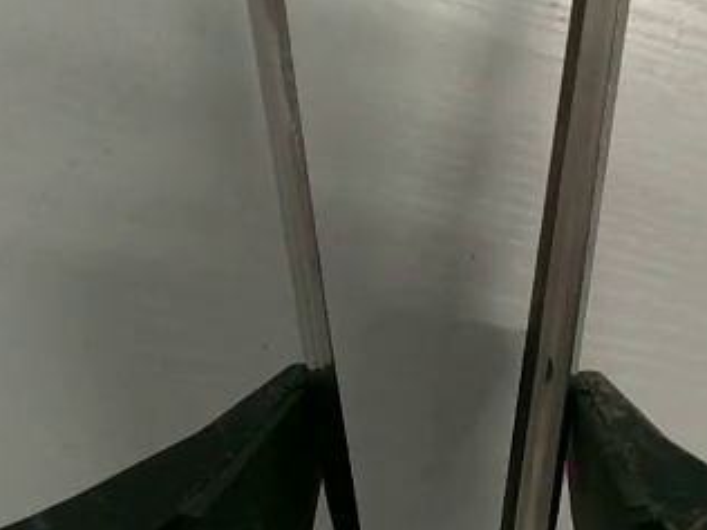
Operator: Is point x=701, y=468 more distant from the camera than 7 centimetres? Write 1 for yes and 0 for no.
Robot: 1
Operator: Point x=209, y=479 or point x=151, y=383: which one is farther away from the camera?
Robot: Point x=151, y=383
Operator: Tell me the distance between the camera and point x=345, y=434. In centimetres, please. Roughly is fine. Spell it out.
Robot: Seventeen centimetres
Operator: I want to know how far point x=206, y=65 is from the camera. In centimetres, please. Roughly is fine. Spell it out.
Robot: Fifteen centimetres
